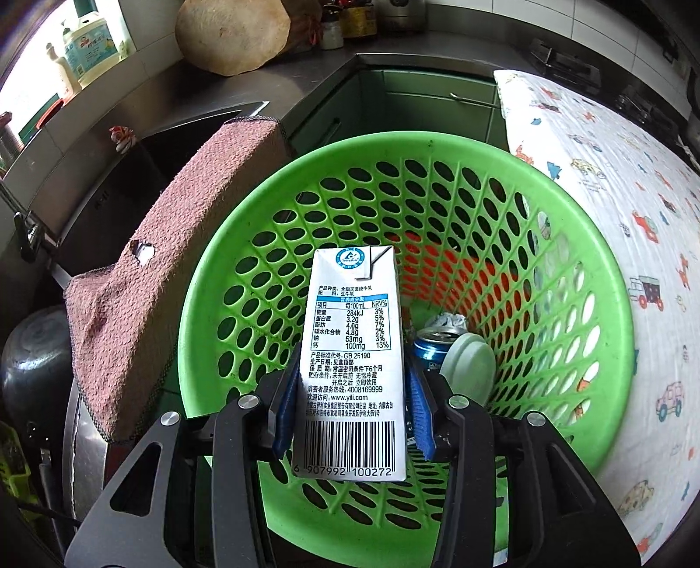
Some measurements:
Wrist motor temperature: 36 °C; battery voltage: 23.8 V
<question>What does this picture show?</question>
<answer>A gripper holds a white carton with Chinese text over a green plastic basket in a kitchen.</answer>
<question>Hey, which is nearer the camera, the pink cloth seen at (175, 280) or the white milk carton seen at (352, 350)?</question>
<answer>The white milk carton.</answer>
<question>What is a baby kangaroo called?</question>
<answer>A baby kangaroo is called a joey.</answer>
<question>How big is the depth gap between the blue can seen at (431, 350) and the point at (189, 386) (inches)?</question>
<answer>4.8 inches.</answer>
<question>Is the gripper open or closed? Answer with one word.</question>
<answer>Closed</answer>
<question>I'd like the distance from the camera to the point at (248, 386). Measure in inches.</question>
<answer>6.1 inches.</answer>
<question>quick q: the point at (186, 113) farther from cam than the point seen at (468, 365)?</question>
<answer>Yes.</answer>
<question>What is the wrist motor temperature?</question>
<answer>The wrist motor temperature is 36 °C.</answer>
